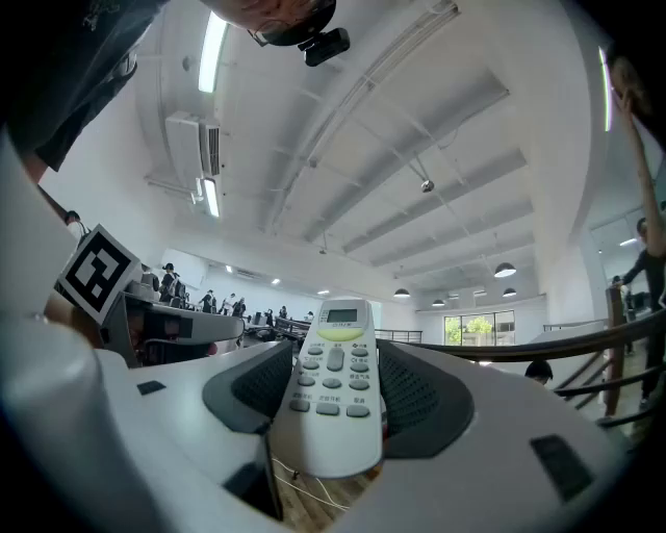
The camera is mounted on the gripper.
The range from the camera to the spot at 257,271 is 4.61m.
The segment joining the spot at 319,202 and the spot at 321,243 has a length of 1.82m.
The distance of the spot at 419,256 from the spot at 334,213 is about 3.40m.
